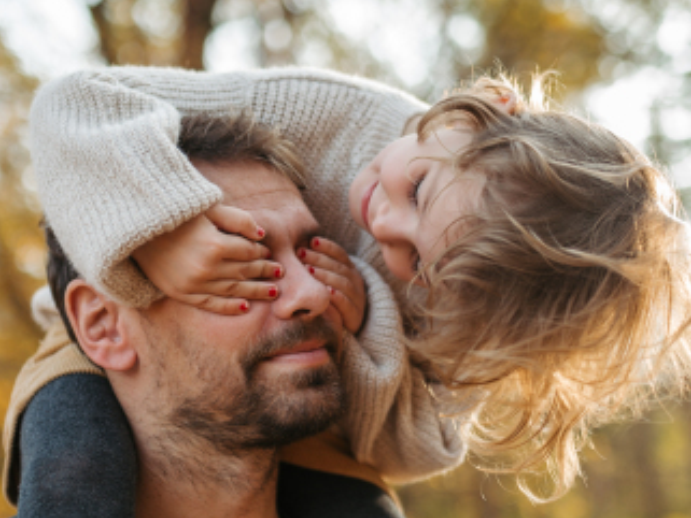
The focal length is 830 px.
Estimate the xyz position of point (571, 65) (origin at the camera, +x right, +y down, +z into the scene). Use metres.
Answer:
(2.08, -1.78, 7.54)

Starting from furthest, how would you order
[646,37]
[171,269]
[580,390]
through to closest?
[646,37], [580,390], [171,269]

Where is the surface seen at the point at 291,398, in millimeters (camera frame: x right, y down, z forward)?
(-113, 299, 1784)

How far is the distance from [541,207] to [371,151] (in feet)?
1.82

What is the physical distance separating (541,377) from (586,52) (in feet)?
20.2

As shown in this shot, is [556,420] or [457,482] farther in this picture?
[457,482]

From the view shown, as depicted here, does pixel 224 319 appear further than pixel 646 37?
No

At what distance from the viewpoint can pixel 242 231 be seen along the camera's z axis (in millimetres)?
1734

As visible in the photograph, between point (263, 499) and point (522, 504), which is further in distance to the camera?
point (522, 504)

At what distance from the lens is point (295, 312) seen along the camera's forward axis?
5.91ft

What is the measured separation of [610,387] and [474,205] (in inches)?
22.1

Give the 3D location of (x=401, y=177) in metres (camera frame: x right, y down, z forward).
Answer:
(0.13, -0.19, 1.95)

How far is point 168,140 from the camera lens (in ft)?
5.53

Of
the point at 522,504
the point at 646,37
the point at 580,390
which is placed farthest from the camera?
the point at 522,504

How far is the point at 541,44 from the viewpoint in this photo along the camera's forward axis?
7.51 m

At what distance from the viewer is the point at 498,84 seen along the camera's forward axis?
220cm

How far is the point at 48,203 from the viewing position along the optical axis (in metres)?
1.80

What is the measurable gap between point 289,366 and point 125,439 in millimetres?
387

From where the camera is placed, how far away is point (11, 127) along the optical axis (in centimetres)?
782

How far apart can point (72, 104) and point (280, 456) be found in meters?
1.01

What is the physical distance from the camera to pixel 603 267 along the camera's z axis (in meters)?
1.81

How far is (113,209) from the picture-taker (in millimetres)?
1632

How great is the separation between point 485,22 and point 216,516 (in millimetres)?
6592
